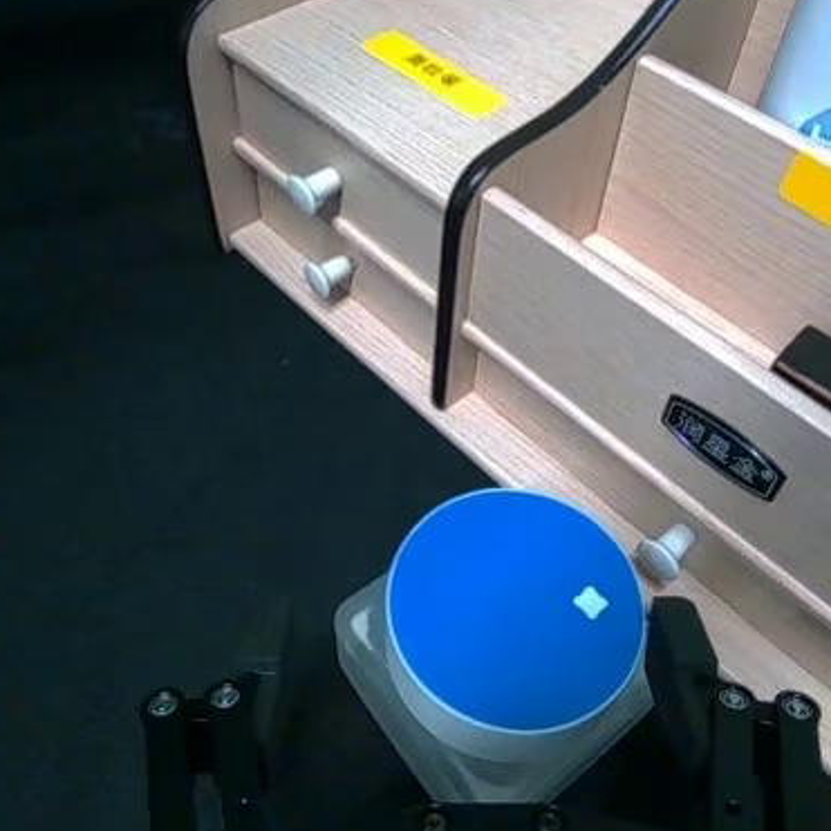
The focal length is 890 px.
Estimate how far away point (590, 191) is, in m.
0.252
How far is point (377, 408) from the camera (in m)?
0.279
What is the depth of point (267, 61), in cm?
25.9
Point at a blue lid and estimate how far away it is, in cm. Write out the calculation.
Pixel: (514, 596)
Endpoints: (515, 491), (515, 731)
Size in the image = 731 - 491 = 240 px
Actual size: about 5.1 cm
Depth = focal length * actual size / size in the image = 890 * 5.1 / 240 = 18.9 cm
